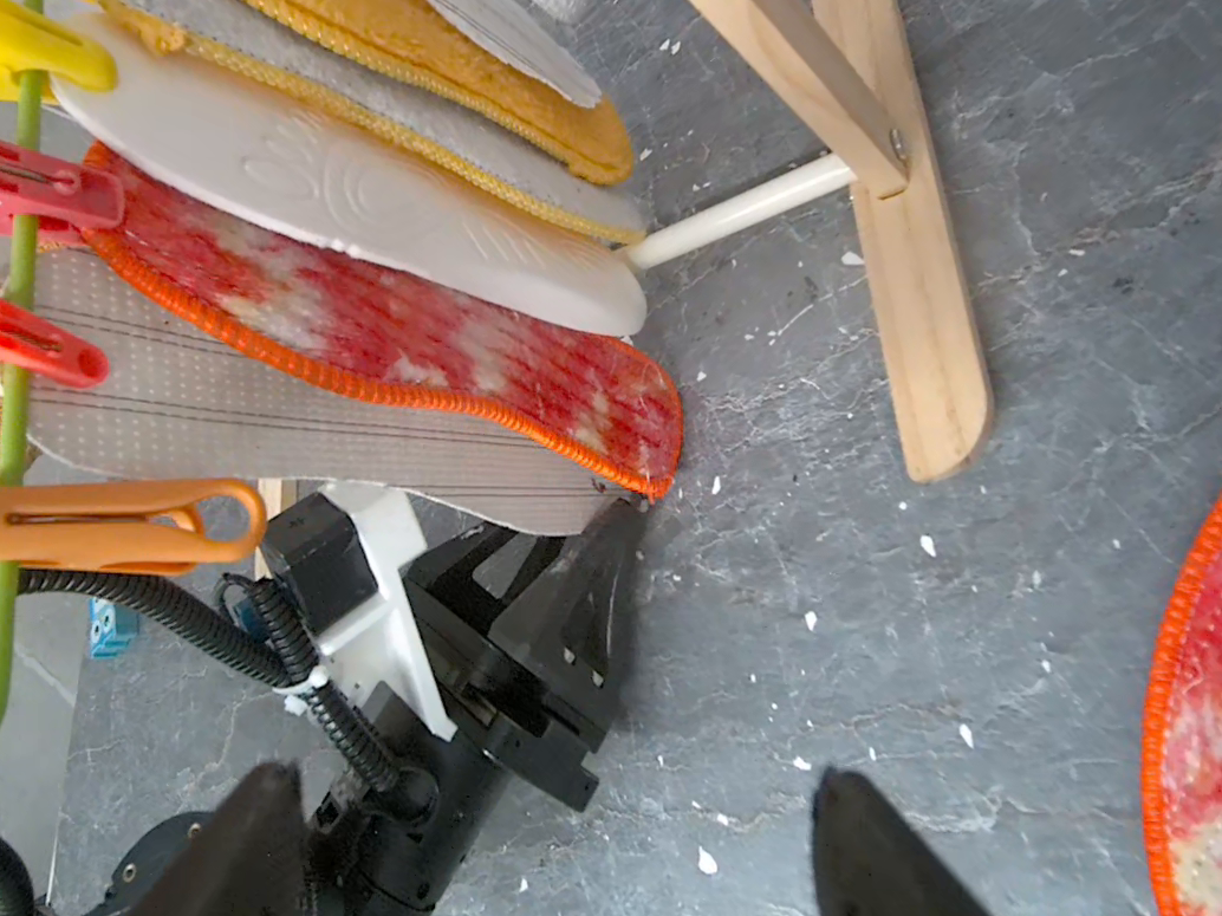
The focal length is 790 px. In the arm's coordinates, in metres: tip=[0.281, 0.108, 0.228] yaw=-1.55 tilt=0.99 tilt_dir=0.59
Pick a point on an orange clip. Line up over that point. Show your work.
Orange clip: at (83, 524)
Spot straight below the gripper: (1005, 700)
Offset right in the picture: about -0.110 m
Offset up in the picture: about 0.036 m
Picture right, in the arm's axes = (cos(yaw), sin(yaw)) = (cos(-1.55), sin(-1.55)) = (0.021, -1.000)
Picture up, in the arm's axes = (-sin(yaw), cos(yaw)) = (1.000, 0.021)
Move = offset right * picture right + offset up * picture up = -0.110 * (0.021, -1.000) + 0.036 * (1.000, 0.021) = (0.034, 0.111) m
New position = tip + move = (0.281, 0.108) + (0.034, 0.111) = (0.315, 0.219) m
Length of the move = sqrt(0.034^2 + 0.111^2) = 0.116 m
Lined up before moving (within 0.02 m)? 0.116 >= 0.02, so no
